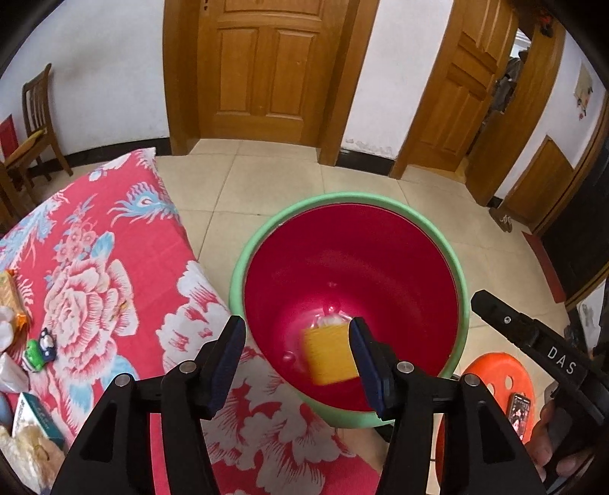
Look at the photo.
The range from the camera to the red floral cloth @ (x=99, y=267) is 15.0 centimeters.
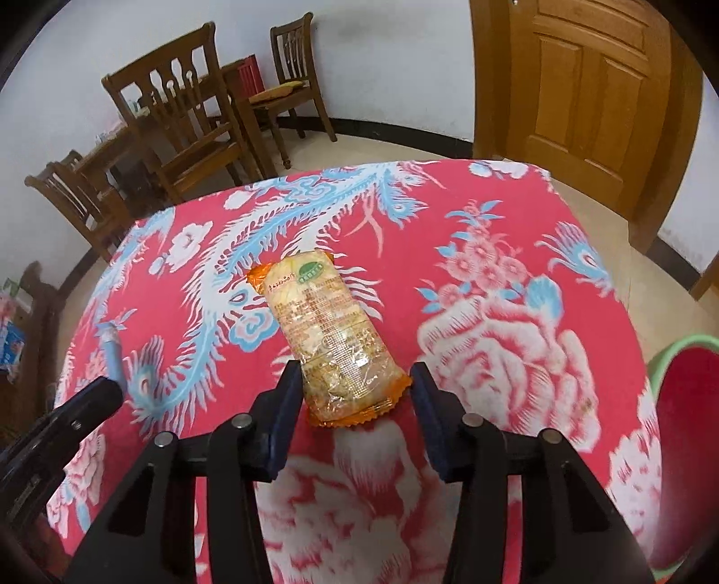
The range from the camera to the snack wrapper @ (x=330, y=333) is 12.0 centimeters.
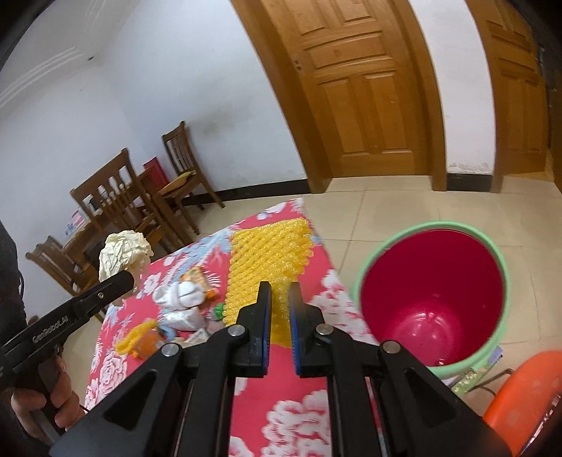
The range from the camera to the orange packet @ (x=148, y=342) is 22.9 centimeters.
